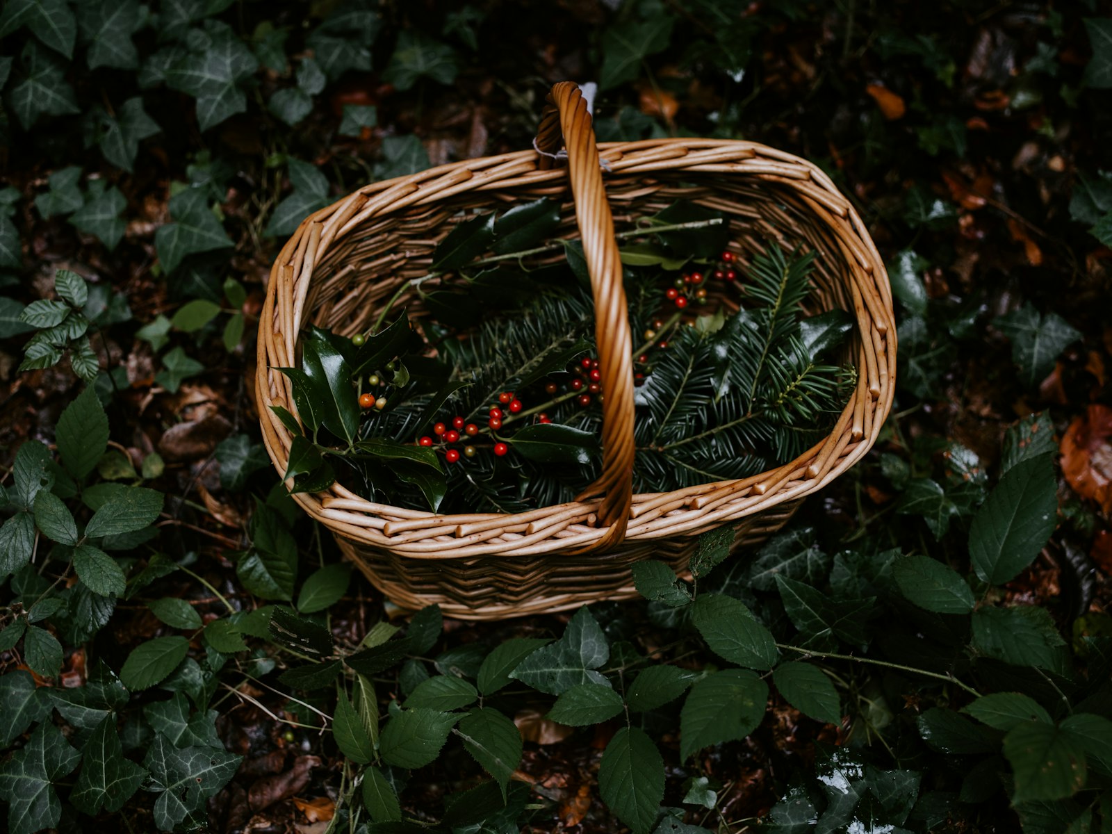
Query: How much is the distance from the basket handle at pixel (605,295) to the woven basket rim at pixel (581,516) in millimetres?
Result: 136
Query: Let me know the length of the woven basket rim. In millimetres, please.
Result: 399
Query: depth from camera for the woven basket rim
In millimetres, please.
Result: 540
